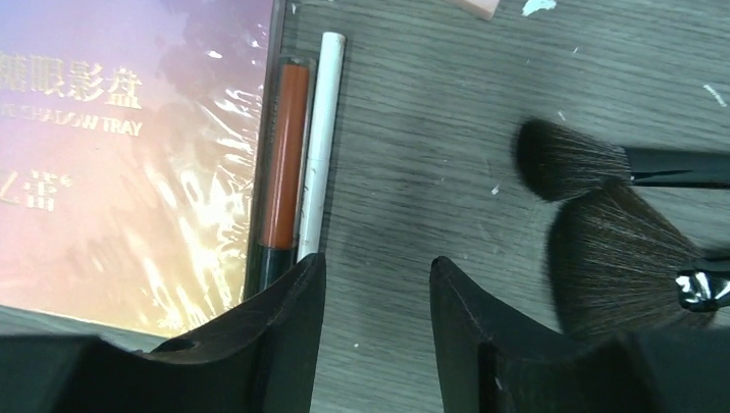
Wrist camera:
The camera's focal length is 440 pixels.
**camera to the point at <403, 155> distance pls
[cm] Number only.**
15.7

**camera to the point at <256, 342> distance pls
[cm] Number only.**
7.6

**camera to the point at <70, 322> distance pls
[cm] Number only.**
18.8

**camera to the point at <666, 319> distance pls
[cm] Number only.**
13.9

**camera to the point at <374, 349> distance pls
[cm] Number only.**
16.8

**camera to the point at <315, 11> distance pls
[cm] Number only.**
15.6

